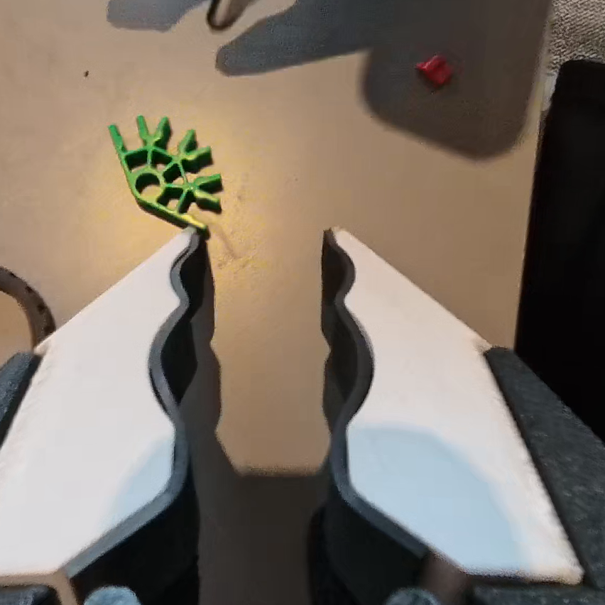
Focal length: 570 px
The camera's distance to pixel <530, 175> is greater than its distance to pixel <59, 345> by 73 millimetres.
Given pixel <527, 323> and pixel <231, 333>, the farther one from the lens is pixel <527, 323>.
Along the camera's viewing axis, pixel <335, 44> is 164 millimetres out.
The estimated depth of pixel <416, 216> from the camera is 161 millimetres.
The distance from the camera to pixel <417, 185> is 162 millimetres.
